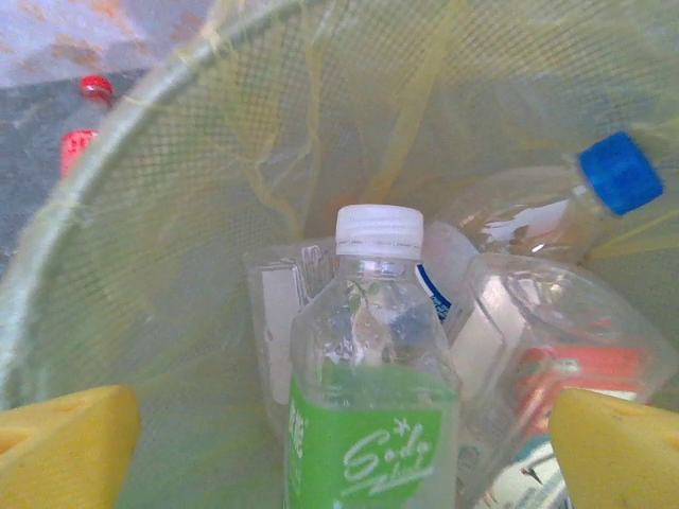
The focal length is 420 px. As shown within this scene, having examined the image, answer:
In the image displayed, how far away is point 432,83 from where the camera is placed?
0.159m

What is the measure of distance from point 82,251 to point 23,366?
0.033 meters

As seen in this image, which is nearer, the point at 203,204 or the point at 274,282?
the point at 203,204

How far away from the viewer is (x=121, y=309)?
5.31 inches

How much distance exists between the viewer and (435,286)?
185 mm

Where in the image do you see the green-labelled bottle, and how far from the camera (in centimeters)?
(366,424), 12.5 centimeters

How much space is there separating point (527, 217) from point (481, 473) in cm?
9.9

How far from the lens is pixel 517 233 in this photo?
16.4 centimetres

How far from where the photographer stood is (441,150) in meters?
0.196

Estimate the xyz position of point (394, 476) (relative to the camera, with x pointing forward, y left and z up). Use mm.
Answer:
(127, -15, -69)

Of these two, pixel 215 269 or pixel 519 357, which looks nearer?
pixel 519 357

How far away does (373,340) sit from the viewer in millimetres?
136

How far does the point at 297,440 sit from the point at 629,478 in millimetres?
98

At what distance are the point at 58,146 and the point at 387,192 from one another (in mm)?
437

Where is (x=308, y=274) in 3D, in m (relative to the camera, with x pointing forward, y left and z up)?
(0.176, 0.015, -0.010)

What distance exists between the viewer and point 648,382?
5.41 inches

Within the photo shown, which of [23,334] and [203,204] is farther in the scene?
[203,204]

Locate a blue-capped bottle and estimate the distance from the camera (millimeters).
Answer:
(552, 212), 162 millimeters

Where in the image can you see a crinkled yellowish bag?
[350,117]

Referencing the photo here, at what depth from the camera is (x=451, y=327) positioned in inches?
6.71
